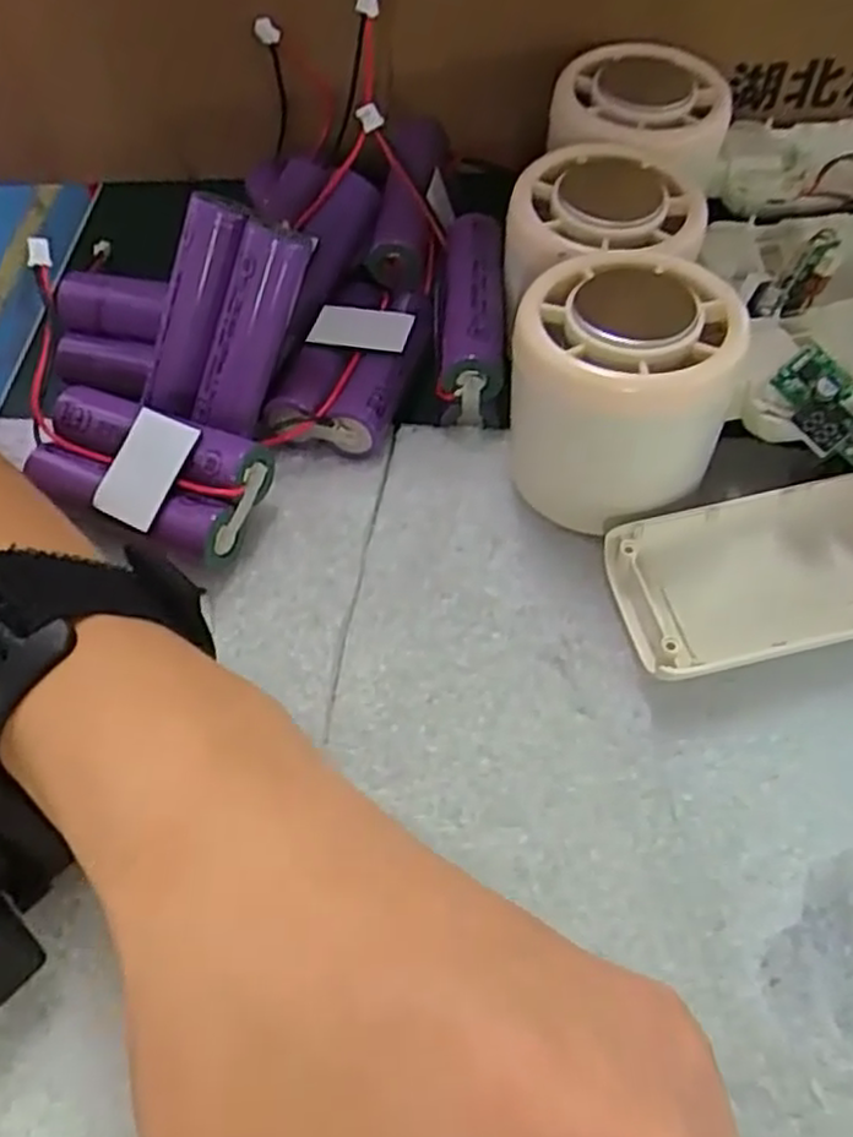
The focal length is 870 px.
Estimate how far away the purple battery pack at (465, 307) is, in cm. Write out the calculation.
Edge pixels: (471, 214), (471, 426)
True size: about 6.5 cm
Size in the image = 426 - 214 = 212 px
Depth = focal length * true size / size in the image = 870 * 6.5 / 212 = 26.7 cm
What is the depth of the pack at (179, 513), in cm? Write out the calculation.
Edge pixels: (51, 414), (262, 500)
True size: about 6.3 cm
Size in the image = sqrt((262 - 51)^2 + (500 - 414)^2) = 228 px
Depth = focal length * true size / size in the image = 870 * 6.3 / 228 = 24.0 cm
